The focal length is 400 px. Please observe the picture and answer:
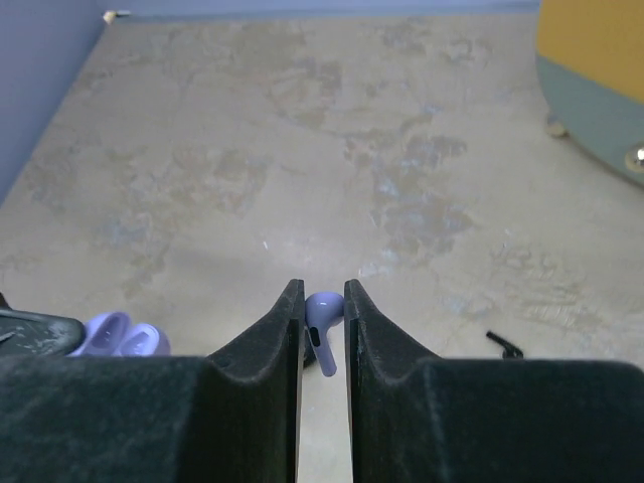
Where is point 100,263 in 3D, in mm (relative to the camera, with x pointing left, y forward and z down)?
(271, 465, 19)

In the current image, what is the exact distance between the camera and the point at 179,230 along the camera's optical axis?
17.74 inches

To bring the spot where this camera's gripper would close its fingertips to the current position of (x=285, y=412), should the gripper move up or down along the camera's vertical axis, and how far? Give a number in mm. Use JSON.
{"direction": "down", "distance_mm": 19}

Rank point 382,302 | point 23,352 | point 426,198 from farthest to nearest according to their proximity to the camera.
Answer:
point 426,198 → point 382,302 → point 23,352

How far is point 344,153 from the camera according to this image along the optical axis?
0.43 m

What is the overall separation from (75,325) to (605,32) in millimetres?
358

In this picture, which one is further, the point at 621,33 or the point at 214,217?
the point at 214,217

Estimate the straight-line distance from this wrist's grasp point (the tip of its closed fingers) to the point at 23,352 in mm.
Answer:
162

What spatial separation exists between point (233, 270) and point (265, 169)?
0.12 m

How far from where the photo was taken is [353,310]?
0.11m

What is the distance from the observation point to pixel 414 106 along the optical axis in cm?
43.0

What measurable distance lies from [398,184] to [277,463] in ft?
1.15

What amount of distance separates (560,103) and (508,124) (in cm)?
7.4

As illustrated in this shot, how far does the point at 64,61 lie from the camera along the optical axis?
63.9 centimetres

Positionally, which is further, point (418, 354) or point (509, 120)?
point (509, 120)

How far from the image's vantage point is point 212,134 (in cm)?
49.3

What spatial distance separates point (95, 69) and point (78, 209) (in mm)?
258

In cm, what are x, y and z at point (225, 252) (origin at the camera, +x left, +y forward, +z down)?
(11.0, 42.4, 0.6)

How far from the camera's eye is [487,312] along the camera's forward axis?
0.33 meters

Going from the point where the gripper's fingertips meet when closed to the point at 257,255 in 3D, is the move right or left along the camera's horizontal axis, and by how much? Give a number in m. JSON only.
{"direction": "left", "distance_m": 0.073}

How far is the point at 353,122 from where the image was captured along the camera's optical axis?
1.453 ft

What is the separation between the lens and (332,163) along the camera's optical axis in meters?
0.43

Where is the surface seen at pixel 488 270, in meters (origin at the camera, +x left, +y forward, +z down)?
(-0.140, 0.346, 0.021)

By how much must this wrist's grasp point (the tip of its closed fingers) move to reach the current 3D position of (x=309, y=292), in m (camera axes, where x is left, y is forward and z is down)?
(0.017, 0.232, 0.028)

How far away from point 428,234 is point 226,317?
213 mm

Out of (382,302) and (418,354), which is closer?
(418,354)

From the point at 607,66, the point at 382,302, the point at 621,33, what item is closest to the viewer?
the point at 621,33
